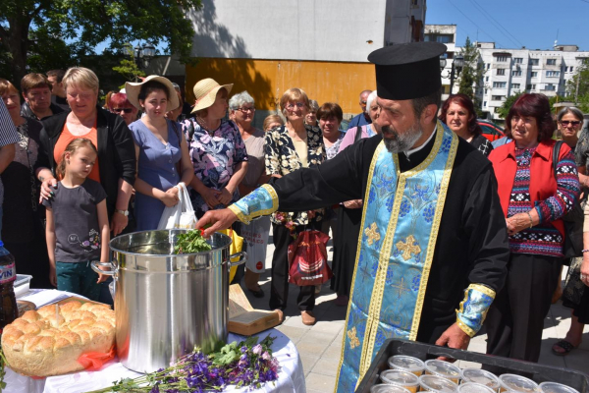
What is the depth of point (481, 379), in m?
1.468
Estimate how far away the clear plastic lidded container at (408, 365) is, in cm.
151.3
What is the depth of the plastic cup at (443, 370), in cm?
150.1
